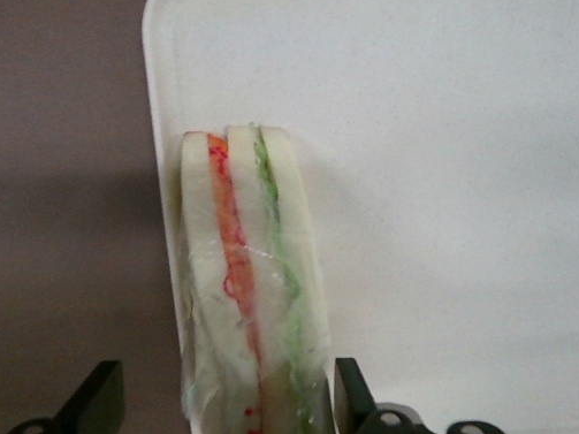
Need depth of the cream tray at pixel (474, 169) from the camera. The z-distance from the camera to the cream tray at pixel (474, 169) is 21.9 centimeters.
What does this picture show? A wrapped sandwich lies near the edge of a pale tray, with dark gripper fingers at the bottom of the view.
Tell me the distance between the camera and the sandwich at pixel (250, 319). In this image, the depth of the sandwich at pixel (250, 319) is roughly 15.2 centimeters.
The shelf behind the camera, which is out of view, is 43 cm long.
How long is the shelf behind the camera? 43 cm
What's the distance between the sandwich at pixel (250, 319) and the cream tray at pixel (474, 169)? The 3D distance between the sandwich at pixel (250, 319) and the cream tray at pixel (474, 169) comes to 13.7 centimeters.
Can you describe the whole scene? A sandwich of white bread with a reddish-orange layer and a green layer sits in clear wrapping near the left side of a whitish tray. The tray rests on a plain brownish-grey surface. Two dark gripper fingers reach in from the bottom edge, one over the surface and the other by the sandwich.
